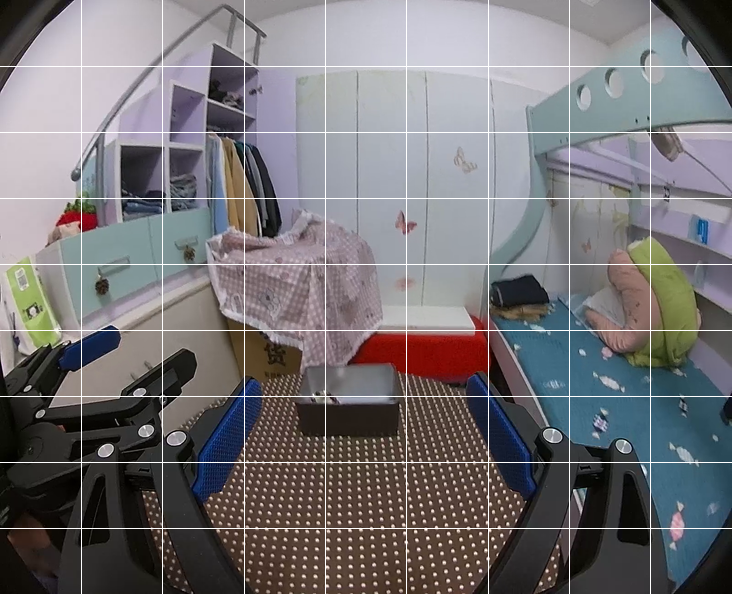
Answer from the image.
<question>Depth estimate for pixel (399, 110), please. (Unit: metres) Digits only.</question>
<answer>1.34</answer>
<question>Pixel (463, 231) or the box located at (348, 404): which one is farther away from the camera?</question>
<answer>pixel (463, 231)</answer>
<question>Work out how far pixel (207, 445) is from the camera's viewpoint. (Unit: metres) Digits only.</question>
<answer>0.07</answer>
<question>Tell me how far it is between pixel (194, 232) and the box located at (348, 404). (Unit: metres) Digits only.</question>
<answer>1.04</answer>
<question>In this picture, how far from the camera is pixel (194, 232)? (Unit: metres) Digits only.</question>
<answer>1.02</answer>
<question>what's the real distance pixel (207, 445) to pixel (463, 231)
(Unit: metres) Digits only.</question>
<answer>1.68</answer>
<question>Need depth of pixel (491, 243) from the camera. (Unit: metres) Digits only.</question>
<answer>1.54</answer>
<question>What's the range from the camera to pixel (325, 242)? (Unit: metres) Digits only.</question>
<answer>1.37</answer>
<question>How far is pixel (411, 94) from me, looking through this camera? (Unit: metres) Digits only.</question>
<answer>1.29</answer>
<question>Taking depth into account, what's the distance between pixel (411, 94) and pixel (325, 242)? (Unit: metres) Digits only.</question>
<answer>1.03</answer>
